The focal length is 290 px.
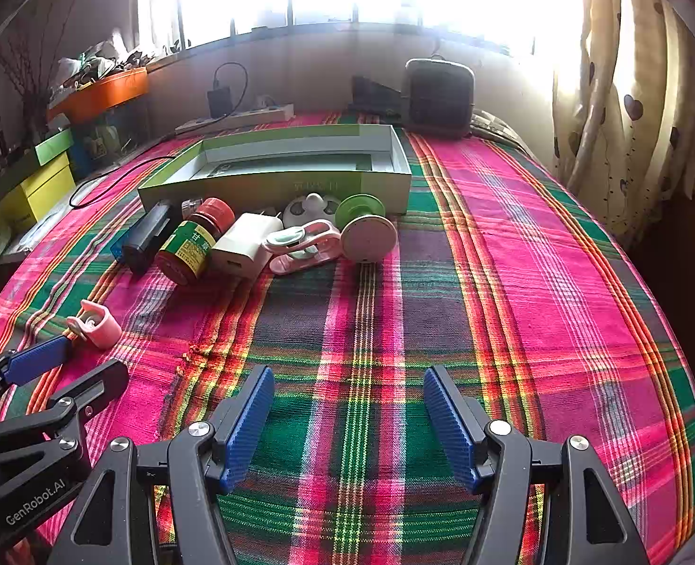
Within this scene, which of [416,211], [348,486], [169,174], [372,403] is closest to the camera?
[348,486]

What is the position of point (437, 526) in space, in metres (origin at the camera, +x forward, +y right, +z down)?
(0.075, 0.034, 0.090)

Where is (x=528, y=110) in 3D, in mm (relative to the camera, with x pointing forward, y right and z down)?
(507, 431, -418)

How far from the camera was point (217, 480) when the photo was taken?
0.183 ft

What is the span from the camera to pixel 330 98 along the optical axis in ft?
1.829

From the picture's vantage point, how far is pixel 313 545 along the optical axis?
0.072 meters

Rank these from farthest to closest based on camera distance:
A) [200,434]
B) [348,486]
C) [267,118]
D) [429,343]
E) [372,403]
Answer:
[267,118], [429,343], [372,403], [348,486], [200,434]

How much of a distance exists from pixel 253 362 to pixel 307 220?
0.104 m

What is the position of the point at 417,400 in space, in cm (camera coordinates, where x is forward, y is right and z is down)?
(11.7, 3.1, 5.1)

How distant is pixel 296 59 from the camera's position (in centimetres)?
49.7

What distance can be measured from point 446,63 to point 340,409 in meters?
0.488

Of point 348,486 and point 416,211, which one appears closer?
point 348,486

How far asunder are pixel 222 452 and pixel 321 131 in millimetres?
335

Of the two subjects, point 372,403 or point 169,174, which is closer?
point 372,403

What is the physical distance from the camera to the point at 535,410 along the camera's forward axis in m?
0.107

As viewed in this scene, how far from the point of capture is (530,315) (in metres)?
0.149

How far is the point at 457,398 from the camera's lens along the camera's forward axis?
86 mm

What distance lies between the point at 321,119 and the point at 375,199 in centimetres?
41.7

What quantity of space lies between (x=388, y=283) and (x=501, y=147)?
43.1cm

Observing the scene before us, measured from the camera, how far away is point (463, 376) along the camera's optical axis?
12.4cm

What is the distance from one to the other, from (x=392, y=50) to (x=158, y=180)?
0.541 m

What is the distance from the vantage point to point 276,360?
0.132 meters

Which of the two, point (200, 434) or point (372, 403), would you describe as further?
point (372, 403)
